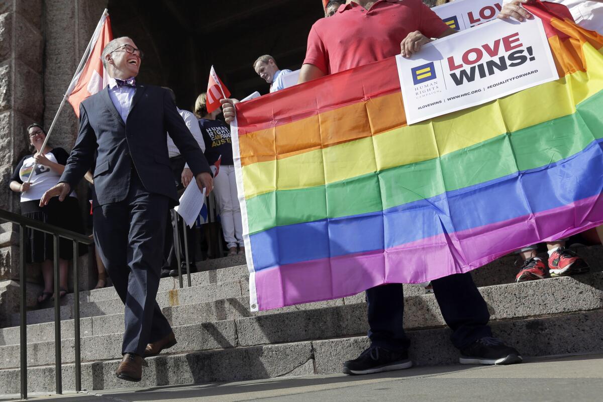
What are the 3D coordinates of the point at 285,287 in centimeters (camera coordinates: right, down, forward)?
(-8, 45, 310)

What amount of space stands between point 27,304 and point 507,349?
205 inches

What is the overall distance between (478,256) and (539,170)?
485 millimetres

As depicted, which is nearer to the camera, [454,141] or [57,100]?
[454,141]

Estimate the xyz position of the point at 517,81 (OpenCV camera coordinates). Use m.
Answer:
(1.04, -0.58, 2.88)

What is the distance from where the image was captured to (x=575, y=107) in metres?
2.72

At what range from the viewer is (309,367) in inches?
122

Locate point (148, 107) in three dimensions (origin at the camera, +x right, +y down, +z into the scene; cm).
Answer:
(-89, -55, 351)

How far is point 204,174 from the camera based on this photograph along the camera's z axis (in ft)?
11.3

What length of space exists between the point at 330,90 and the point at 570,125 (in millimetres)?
1233

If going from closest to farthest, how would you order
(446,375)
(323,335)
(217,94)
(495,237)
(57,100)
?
(446,375), (495,237), (323,335), (217,94), (57,100)

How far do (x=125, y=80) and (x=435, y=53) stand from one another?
1.85 metres

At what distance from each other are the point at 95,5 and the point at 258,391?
703cm

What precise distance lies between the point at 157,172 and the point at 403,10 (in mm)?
1600

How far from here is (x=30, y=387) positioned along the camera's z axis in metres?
3.88

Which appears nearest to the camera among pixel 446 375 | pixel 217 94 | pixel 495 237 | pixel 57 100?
pixel 446 375

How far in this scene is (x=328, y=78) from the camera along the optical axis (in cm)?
331

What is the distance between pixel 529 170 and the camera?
2.77 m

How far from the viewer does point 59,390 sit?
10.8 ft

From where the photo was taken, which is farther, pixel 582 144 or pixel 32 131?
pixel 32 131

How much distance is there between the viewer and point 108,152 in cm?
341

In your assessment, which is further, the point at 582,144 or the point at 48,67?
the point at 48,67

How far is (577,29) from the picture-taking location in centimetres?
280
